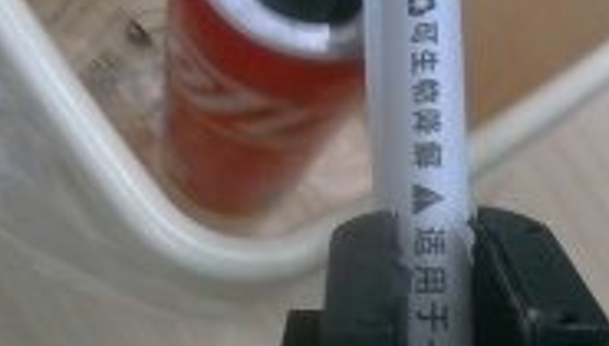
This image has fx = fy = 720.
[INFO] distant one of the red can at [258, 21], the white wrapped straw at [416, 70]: The red can
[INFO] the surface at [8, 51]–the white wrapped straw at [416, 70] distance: 79 millimetres
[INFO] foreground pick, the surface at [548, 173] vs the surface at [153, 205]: The surface at [153, 205]
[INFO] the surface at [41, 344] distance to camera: 258 millimetres
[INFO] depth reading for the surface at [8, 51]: 137 millimetres
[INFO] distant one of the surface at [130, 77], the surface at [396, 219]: The surface at [130, 77]
